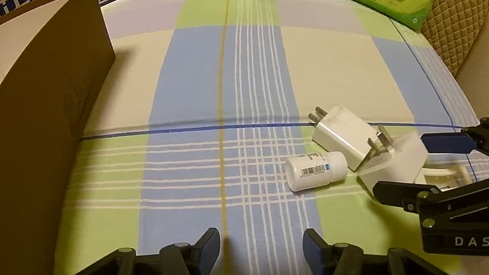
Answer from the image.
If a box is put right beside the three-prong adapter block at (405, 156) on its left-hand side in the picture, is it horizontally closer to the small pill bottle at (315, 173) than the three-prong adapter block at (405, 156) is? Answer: yes
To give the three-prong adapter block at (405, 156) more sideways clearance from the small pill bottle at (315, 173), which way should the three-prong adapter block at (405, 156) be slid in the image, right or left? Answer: right
